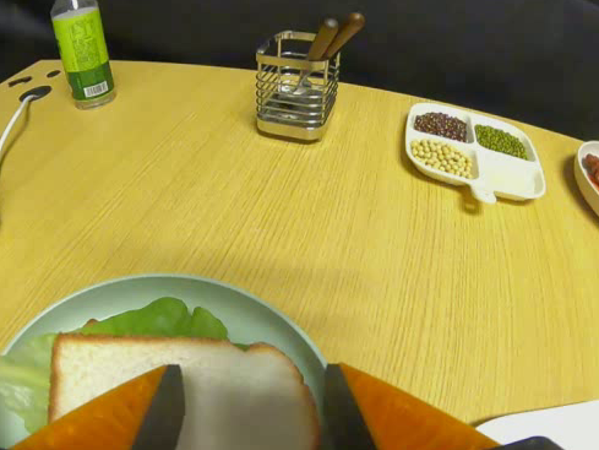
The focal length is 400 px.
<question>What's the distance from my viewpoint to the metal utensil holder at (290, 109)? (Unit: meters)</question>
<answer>0.411 meters</answer>
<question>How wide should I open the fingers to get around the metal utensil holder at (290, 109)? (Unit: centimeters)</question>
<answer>8.5 centimeters</answer>
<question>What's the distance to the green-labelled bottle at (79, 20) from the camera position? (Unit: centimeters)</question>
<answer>39.5 centimeters</answer>
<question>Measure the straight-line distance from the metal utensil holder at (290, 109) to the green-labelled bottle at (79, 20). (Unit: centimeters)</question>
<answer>28.9 centimeters</answer>
